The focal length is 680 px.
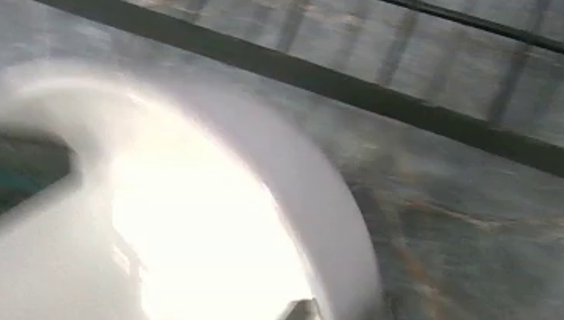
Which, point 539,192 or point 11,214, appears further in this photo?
point 539,192

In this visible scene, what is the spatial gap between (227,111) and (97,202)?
65 mm

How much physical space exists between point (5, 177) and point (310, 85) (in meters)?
0.112

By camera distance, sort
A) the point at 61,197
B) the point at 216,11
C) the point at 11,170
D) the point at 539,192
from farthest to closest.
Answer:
the point at 216,11, the point at 539,192, the point at 61,197, the point at 11,170

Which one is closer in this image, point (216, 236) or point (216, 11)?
point (216, 236)

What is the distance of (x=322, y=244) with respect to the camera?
12.7 centimetres

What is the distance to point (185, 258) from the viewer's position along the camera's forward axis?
0.183 m

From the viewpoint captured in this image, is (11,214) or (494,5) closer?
(11,214)

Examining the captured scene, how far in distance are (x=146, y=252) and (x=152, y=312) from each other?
0.056 ft

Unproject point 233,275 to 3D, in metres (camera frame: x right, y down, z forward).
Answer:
(-0.012, 0.031, 0.177)

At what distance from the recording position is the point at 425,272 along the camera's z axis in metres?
0.218

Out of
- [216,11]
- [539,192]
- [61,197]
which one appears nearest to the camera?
[61,197]

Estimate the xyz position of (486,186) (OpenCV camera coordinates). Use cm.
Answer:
(6.7, 0.9, 21.5)

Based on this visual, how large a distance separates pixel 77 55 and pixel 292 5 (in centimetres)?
9.1

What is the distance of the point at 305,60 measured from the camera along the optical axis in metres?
0.245

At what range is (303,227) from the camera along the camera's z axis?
0.410 feet

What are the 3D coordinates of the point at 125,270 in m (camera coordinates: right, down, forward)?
(-0.042, 0.031, 0.189)

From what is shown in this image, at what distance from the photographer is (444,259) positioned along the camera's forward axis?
0.217 metres

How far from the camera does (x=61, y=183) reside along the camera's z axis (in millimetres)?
179

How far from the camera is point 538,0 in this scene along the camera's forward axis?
0.716 feet

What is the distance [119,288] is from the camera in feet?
0.618

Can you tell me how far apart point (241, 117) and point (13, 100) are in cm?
5.4

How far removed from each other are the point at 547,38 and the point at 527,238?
0.062 metres
